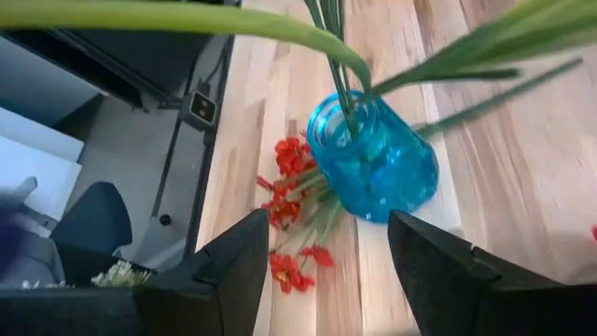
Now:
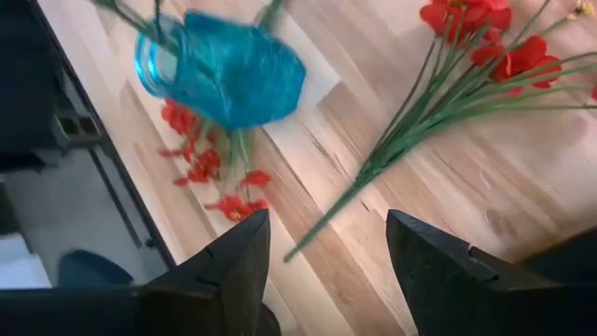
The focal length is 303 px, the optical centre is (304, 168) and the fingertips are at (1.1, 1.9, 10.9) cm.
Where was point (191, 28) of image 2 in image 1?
[384, 121]
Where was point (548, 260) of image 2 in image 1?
out of view
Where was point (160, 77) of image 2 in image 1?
[325, 135]
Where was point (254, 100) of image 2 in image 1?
[383, 202]
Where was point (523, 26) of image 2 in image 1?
out of view
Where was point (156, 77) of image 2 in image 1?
[321, 134]
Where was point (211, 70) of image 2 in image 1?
[366, 161]
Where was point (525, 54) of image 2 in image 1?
out of view
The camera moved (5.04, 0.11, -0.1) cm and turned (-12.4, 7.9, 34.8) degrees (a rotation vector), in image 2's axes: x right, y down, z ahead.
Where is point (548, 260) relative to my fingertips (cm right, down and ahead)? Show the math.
Match in image 1: out of view, so can't triangulate
Depth by eye ≈ 18.3 cm
Right of the camera ≈ 14.9 cm
Down from the camera ≈ 5.7 cm
From the fingertips = (right, down, depth) - fingertips = (14.9, 5.7, 18.3) - (1.1, 1.9, 10.9) = (13.8, 3.8, 7.4) cm
Between the fingers? no
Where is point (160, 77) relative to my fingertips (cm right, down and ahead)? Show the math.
Match in image 1: (325, 135)
Lens distortion: small
Without the rotation = (325, 135) rotated by (12.4, -7.9, -34.8) degrees = (242, 76)
Parallax in x = 242 - 160 = 82 px
Pixels from centre = 242 - 304 = -62 px
Depth = (focal length * move right - pixels from centre * move ahead) / parallax = (303 * 5.04 - (-62) * (-0.1)) / 82 = (1527.12 - 6.2) / 82 = 1520.92 / 82 = 18.5 cm
Right of the camera = (x - centre x) * depth / focal length = (160 - 304) * 18.5 / 303 = -8.8 cm
Down from the camera = (y - centre y) * depth / focal length = (77 - 168) * 18.5 / 303 = -5.6 cm
From the fingertips = (right, down, depth) - fingertips = (-8.8, -5.6, 18.5) - (1.1, 1.9, 10.9) = (-9.9, -7.5, 7.6) cm
Between the fingers? no
